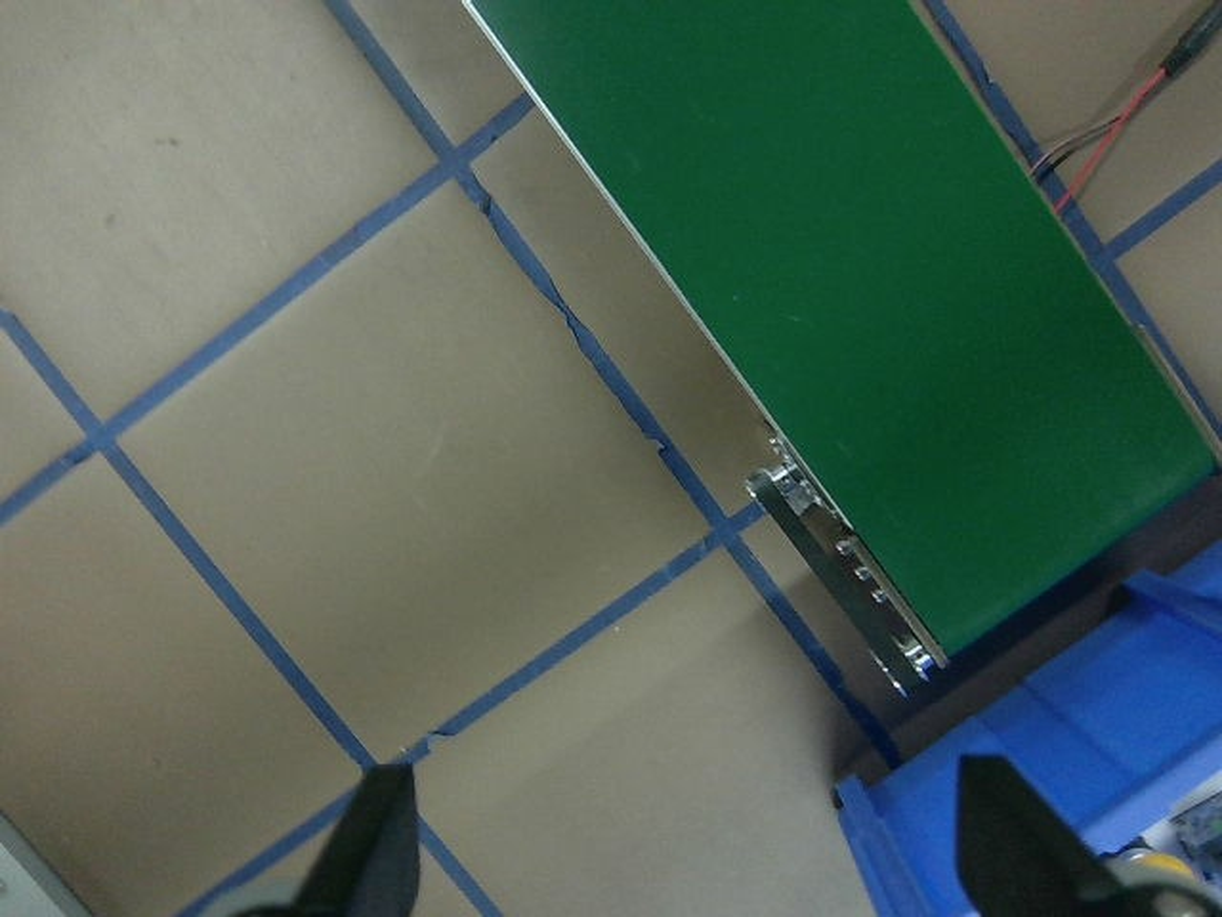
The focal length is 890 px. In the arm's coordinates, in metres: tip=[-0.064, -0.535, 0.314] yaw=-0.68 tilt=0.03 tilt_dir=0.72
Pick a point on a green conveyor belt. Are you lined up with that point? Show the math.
Green conveyor belt: pixel (808, 167)
Going straight down, the gripper lands at: (636, 520)
Gap right in the image ≈ 0.076 m
Gap up in the image ≈ 0.165 m
Image right, in the arm's axes = (cos(yaw), sin(yaw)) = (cos(-0.68), sin(-0.68)) = (0.778, -0.629)
Image up, in the arm's axes = (-sin(yaw), cos(yaw)) = (0.629, 0.778)
Move = gap right × image right + gap up × image up = 0.076 × (0.778, -0.629) + 0.165 × (0.629, 0.778) = (0.163, 0.081) m
New position = tip + move = (-0.064, -0.535) + (0.163, 0.081) = (0.099, -0.454) m
Distance to move = √(0.163² + 0.081²) = 0.182 m
Lined up (within 0.02 m)? 0.182 ≥ 0.02, so no
